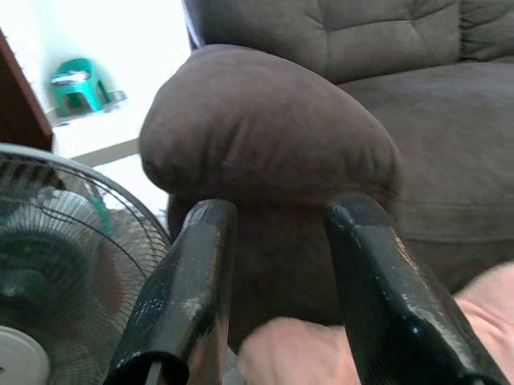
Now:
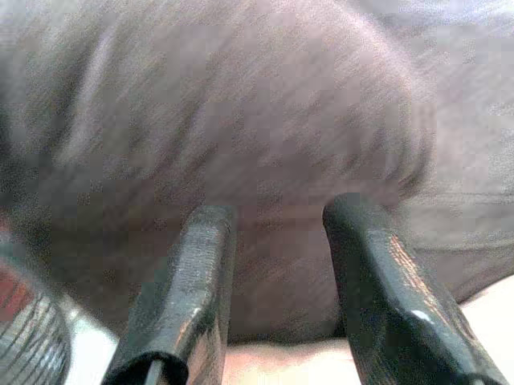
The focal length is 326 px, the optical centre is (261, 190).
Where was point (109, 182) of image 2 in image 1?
[232, 177]
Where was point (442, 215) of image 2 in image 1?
[424, 217]
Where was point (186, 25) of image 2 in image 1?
[269, 110]
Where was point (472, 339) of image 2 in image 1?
on the gripper
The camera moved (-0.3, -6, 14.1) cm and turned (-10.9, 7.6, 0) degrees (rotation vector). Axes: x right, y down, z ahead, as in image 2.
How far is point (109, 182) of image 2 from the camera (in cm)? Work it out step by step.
In image 1: (232, 177)
Lens distortion: small
Without the rotation = (232, 177) rotated by (10.9, -7.6, 0) degrees = (186, 113)
Parallax in x = 186 - 109 = 77 px
Pixels from centre = 186 - 261 = -75 px
Depth = (focal length · move right - pixels from centre · move ahead) / parallax = (326 · (-0.3) - (-75) · 14.1) / 77 = (-97.8 - (-1057.5)) / 77 = 959.7 / 77 = 12.5 cm
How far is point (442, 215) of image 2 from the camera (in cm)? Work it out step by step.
In image 1: (424, 217)
Lens distortion: small
Without the rotation = (424, 217) rotated by (10.9, -7.6, 0) degrees = (373, 155)
Parallax in x = 373 - 442 = -69 px
Pixels from centre = 373 - 261 = 112 px
Depth = (focal length · move right - pixels from centre · move ahead) / parallax = (326 · (-0.3) - 112 · 14.1) / (-69) = (-97.8 - 1579.2) / (-69) = -1677 / (-69) = 24.3 cm
